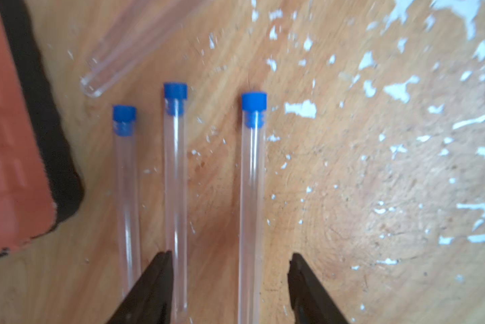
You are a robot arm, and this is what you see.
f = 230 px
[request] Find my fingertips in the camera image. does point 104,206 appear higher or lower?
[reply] higher
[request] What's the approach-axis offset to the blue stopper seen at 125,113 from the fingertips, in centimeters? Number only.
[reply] 8.9
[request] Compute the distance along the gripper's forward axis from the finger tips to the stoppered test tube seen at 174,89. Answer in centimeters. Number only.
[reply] 8.5
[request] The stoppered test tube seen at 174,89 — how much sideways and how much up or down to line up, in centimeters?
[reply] left: 3.9 / up: 4.7
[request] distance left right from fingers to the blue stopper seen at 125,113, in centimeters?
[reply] left: 7.7
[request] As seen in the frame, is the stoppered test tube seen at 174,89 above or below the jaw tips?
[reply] above
